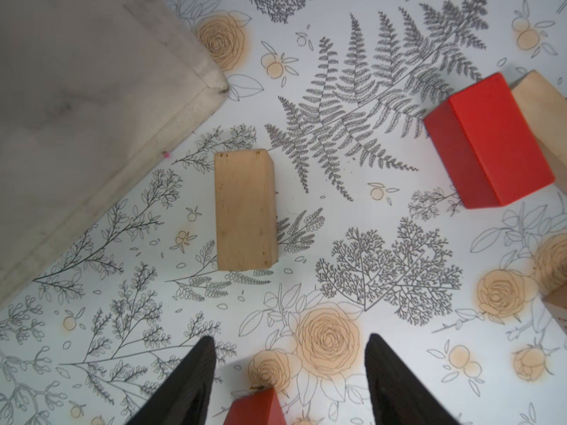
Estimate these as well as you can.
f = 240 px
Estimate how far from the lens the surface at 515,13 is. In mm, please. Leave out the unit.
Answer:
144
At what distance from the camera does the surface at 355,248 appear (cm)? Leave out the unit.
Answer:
14.9
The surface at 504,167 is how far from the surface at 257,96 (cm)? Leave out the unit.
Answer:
14.3
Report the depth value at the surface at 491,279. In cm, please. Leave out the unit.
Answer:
14.1
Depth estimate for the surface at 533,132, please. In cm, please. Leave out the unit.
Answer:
12.8
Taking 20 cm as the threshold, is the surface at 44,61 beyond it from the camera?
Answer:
No.
